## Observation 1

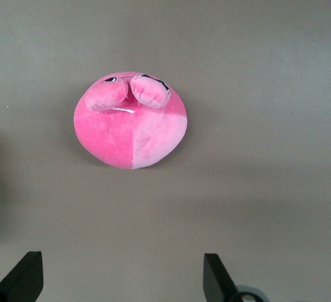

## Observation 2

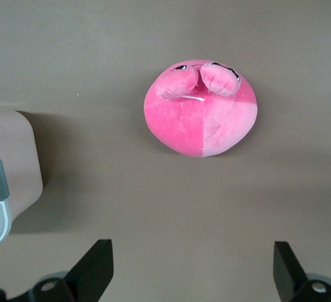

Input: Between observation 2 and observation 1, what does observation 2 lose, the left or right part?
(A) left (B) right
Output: B
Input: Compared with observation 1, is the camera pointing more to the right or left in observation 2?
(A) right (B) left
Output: B
